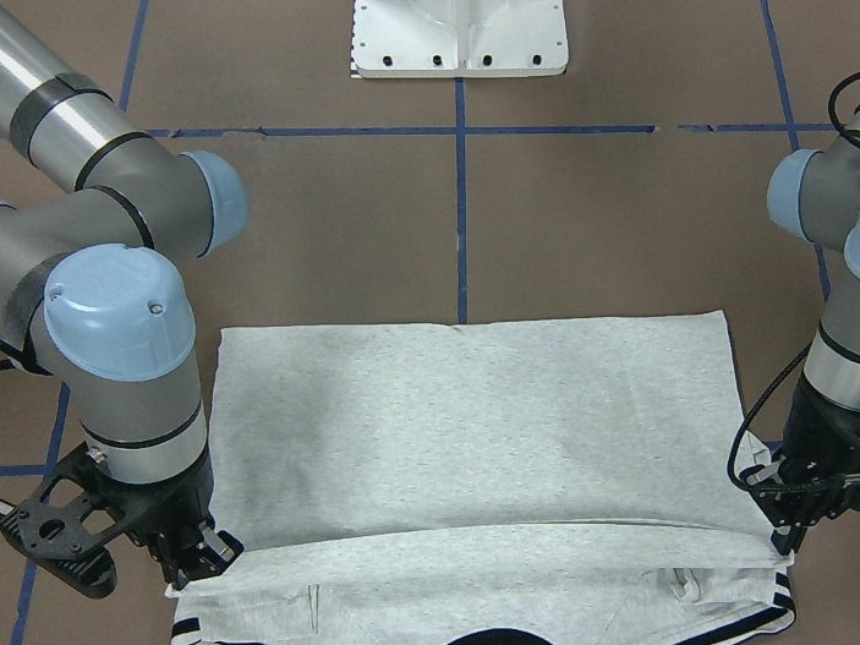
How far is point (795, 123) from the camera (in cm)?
102.3
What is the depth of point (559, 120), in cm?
101.3
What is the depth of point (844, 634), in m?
0.778
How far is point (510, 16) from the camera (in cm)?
105.9
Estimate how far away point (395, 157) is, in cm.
97.8
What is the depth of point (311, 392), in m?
0.841
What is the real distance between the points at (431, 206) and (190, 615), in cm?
48.8
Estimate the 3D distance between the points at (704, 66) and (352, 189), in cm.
46.5
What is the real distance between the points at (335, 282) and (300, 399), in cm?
14.2
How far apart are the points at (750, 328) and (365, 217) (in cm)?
44.1
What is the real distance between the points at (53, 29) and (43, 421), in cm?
51.5
